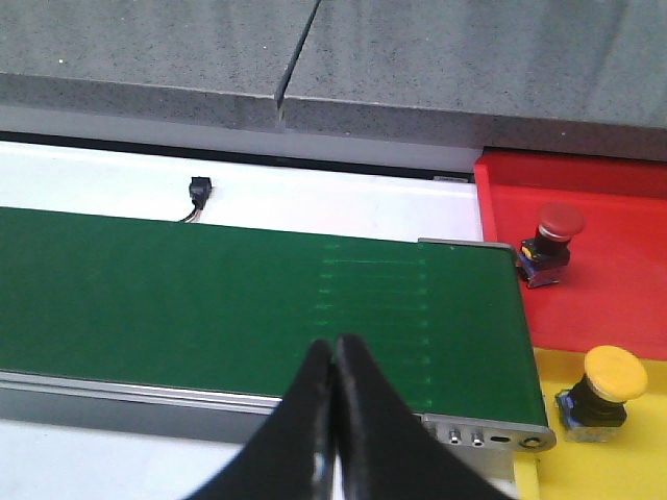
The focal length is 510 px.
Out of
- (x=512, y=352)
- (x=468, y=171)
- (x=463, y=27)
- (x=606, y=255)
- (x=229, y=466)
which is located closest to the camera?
(x=229, y=466)

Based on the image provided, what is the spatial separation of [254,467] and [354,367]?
3.4cm

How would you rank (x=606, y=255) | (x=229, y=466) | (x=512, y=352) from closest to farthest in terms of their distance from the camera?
(x=229, y=466), (x=512, y=352), (x=606, y=255)

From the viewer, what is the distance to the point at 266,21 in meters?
0.658

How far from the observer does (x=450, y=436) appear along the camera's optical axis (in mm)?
318

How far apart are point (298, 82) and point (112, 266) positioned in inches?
10.82

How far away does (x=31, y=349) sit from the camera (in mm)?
343

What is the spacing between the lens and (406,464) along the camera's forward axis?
68 millimetres

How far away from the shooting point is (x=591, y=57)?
1.990ft

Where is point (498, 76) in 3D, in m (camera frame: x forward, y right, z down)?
(0.569, 0.185, -0.177)

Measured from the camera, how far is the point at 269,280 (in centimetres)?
38.7

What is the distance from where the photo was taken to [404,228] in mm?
531

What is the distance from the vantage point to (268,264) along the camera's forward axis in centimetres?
39.8

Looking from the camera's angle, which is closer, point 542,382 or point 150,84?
point 542,382

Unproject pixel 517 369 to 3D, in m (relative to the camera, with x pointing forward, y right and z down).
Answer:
(0.341, 0.123, 0.087)

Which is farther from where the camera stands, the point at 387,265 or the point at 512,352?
the point at 387,265

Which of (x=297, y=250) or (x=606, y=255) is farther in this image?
(x=606, y=255)

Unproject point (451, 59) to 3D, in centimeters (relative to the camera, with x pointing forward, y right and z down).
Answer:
(59.5, 14.0, -20.5)

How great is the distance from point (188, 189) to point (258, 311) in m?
0.250

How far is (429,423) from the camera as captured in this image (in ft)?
1.032

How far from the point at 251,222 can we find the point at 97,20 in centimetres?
34.7

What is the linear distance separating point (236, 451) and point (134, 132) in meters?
0.393

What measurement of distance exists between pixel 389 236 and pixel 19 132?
0.463 m
